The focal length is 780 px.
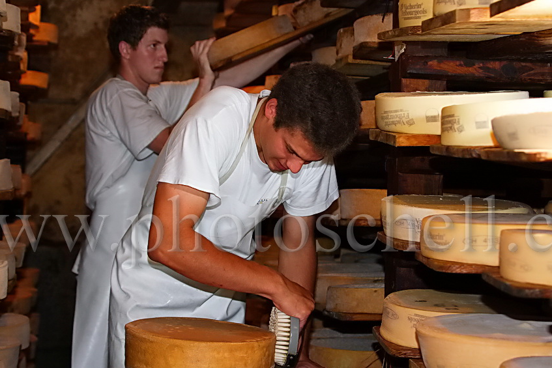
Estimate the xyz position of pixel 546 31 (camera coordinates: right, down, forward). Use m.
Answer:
(0.80, -0.45, 2.34)

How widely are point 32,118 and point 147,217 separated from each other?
12.2 feet

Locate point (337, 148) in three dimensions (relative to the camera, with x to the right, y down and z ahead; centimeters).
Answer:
(20, -11, 254)

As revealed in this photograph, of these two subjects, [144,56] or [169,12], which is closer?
[144,56]

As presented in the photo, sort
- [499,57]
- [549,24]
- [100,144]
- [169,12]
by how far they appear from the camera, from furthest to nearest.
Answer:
[169,12]
[100,144]
[499,57]
[549,24]

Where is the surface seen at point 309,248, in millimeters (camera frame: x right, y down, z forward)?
(136, 264, 3205)

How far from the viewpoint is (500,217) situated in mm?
2181

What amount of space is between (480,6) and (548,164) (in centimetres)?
52

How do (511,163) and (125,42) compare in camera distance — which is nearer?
(511,163)

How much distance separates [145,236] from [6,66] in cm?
168

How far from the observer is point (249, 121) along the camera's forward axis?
2.85 metres

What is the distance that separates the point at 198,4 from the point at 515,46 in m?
4.48

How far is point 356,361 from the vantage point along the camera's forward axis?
3.59 m

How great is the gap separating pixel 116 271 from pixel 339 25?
210 centimetres

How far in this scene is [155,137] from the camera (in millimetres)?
3910

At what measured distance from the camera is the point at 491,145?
2117 mm

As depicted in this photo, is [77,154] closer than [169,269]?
No

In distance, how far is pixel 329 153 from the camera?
8.34ft

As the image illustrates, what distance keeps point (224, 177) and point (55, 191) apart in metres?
3.87

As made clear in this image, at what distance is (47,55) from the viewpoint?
21.0ft

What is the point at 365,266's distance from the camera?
13.0ft

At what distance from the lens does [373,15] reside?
11.1ft

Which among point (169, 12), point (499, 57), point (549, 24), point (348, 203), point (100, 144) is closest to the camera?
point (549, 24)
